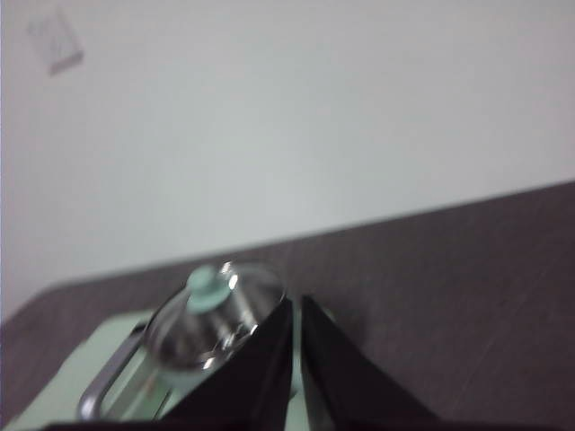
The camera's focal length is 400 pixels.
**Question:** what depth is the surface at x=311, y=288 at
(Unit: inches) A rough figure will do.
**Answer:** Seen from the camera, the surface at x=311, y=288 lies at a depth of 26 inches.

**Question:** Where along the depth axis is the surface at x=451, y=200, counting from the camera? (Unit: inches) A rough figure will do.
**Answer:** The camera sees the surface at x=451, y=200 at a depth of 30 inches.

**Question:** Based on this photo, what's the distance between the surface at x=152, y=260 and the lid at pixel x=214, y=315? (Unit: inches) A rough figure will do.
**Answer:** The estimated distance from the lid at pixel x=214, y=315 to the surface at x=152, y=260 is 25 inches.

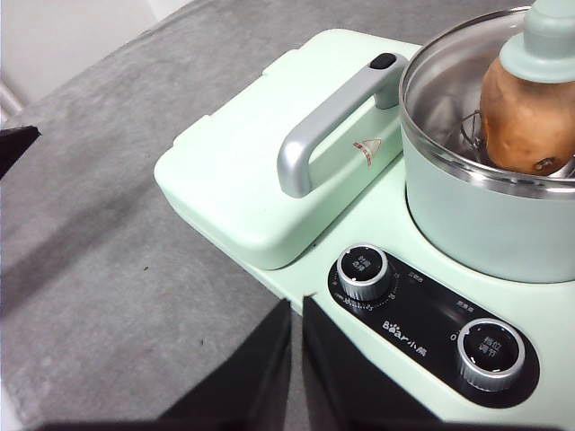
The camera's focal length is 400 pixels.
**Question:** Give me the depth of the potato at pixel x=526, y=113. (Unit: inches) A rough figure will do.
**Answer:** The estimated depth of the potato at pixel x=526, y=113 from the camera is 9 inches.

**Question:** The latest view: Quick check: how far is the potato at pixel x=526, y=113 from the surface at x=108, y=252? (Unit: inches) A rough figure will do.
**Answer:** The vector from the potato at pixel x=526, y=113 to the surface at x=108, y=252 has a length of 16 inches.

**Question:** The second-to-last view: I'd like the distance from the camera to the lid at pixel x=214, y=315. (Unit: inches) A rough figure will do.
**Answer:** The z-distance from the camera to the lid at pixel x=214, y=315 is 16 inches.

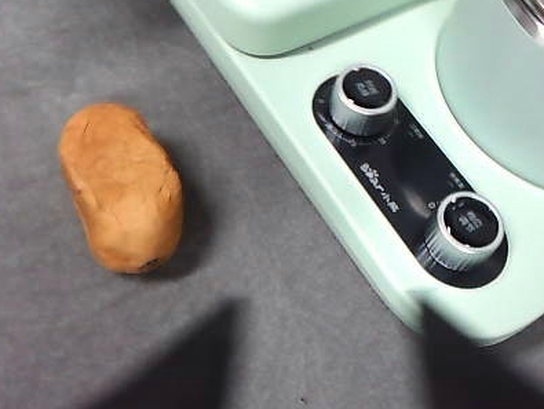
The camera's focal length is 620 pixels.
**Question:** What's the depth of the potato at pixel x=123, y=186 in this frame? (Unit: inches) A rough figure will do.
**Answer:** From where the picture was taken, the potato at pixel x=123, y=186 is about 12 inches away.

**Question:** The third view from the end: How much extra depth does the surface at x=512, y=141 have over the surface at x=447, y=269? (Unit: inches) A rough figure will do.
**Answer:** The difference in camera distance, the surface at x=512, y=141 minus the surface at x=447, y=269, is 4 inches.

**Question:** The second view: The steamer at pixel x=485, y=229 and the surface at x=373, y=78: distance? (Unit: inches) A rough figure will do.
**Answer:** Between the steamer at pixel x=485, y=229 and the surface at x=373, y=78, the distance is 5 inches.

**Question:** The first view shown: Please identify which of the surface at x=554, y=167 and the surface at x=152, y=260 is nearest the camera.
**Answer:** Between the surface at x=554, y=167 and the surface at x=152, y=260, the one more in the foreground is the surface at x=554, y=167.

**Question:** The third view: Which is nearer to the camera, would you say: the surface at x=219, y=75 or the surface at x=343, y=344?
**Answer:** Comparing the surface at x=219, y=75 and the surface at x=343, y=344, the smaller distance from the camera belongs to the surface at x=343, y=344.

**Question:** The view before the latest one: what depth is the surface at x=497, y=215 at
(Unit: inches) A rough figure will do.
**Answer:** The surface at x=497, y=215 lies at roughly 8 inches from the camera.

